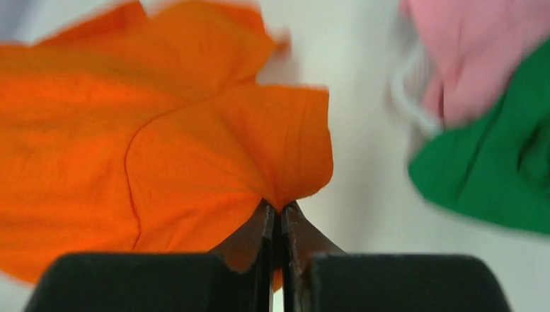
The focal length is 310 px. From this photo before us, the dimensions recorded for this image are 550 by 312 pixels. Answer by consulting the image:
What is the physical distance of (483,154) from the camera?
298 mm

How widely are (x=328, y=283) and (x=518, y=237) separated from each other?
1.518 feet

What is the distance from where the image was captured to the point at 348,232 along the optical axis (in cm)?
41.5

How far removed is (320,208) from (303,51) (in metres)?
0.256

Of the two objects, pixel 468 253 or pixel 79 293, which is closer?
pixel 79 293

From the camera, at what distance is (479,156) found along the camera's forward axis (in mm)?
301

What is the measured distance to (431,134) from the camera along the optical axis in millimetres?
328

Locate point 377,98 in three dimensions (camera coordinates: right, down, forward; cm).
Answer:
(15.4, -8.6, 45.5)

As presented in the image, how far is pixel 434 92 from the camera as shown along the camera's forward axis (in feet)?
1.203

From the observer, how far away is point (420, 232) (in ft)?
1.302

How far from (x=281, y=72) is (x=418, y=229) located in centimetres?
31.1

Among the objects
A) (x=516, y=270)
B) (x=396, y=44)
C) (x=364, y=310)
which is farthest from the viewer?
(x=396, y=44)

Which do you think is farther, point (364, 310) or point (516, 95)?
point (516, 95)

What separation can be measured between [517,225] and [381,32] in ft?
1.097

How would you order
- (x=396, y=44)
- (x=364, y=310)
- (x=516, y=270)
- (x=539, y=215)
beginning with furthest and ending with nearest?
(x=396, y=44), (x=516, y=270), (x=539, y=215), (x=364, y=310)

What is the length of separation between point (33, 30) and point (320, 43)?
600 mm

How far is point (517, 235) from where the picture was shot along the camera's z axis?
1.223 feet

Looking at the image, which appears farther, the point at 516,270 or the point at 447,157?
the point at 516,270

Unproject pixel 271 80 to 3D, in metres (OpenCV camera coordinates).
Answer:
(-0.005, -0.123, 0.499)

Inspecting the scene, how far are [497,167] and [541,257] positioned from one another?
6.79 inches

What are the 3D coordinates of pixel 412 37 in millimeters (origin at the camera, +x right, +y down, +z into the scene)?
(213, -183, 469)

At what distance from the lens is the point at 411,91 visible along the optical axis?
36.1 cm

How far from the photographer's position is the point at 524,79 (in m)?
0.311
